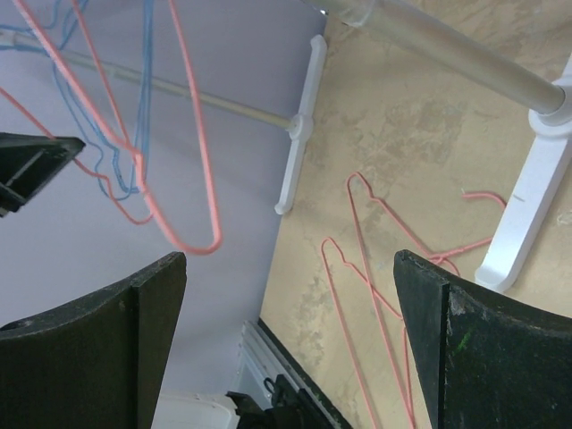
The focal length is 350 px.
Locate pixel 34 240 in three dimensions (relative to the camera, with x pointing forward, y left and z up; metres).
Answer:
(0.624, 0.464, -0.039)

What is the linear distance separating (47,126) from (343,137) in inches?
20.23

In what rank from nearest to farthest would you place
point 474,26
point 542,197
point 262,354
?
point 542,197
point 474,26
point 262,354

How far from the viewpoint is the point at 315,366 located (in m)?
0.625

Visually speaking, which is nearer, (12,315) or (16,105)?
(16,105)

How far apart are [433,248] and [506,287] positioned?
0.349 feet

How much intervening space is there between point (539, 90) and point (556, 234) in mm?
137

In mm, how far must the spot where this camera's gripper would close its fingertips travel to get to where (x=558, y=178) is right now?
311

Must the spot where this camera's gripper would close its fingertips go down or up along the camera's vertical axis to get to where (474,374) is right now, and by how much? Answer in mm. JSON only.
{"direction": "down", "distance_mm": 22}

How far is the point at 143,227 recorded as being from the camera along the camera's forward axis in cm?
70.8

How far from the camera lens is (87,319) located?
3.11 inches

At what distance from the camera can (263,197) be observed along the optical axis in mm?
811

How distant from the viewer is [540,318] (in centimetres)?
7.6

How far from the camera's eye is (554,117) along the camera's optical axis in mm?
309

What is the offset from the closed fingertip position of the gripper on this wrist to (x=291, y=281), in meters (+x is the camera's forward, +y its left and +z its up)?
(0.581, -0.001, -0.113)

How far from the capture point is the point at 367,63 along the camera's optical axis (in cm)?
60.1

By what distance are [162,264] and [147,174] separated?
620 mm

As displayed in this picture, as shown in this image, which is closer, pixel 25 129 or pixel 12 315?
pixel 25 129

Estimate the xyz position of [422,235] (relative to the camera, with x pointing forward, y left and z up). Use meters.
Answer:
(0.463, -0.172, -0.022)

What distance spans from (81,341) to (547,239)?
391 mm

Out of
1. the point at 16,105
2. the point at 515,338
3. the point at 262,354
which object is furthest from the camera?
the point at 262,354

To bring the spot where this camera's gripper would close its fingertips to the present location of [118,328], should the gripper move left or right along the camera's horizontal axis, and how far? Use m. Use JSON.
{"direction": "left", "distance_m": 0.045}

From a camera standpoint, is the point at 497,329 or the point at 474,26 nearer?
the point at 497,329

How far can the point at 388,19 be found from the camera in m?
0.209

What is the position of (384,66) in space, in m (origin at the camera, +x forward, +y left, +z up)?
(0.564, -0.150, 0.246)

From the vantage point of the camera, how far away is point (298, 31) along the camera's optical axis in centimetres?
75.5
